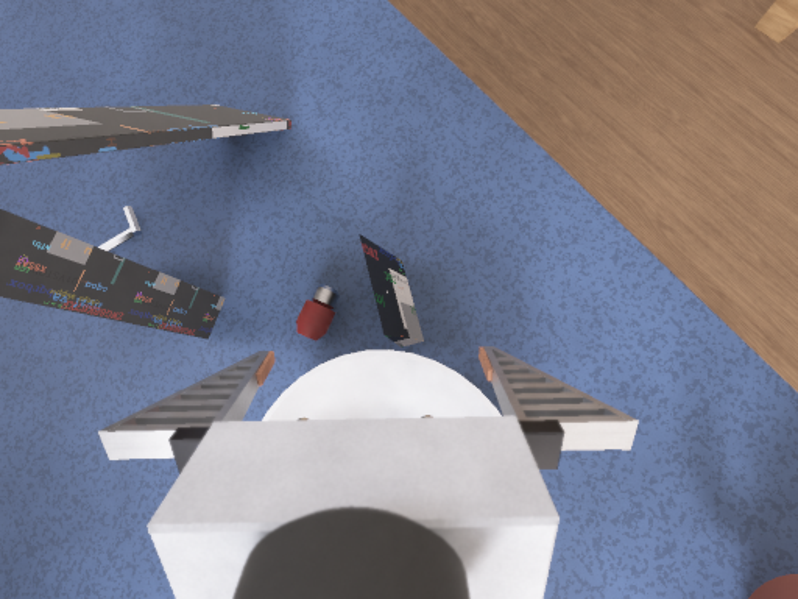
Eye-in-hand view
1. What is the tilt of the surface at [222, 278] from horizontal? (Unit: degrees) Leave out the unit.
0
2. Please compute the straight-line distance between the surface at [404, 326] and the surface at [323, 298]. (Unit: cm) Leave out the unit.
6.1
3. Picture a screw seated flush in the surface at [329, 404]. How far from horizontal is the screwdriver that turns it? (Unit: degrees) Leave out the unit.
34
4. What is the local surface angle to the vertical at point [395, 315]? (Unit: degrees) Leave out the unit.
15
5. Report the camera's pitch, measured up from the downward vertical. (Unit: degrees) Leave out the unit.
16
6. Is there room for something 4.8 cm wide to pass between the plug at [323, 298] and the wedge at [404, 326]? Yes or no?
No.
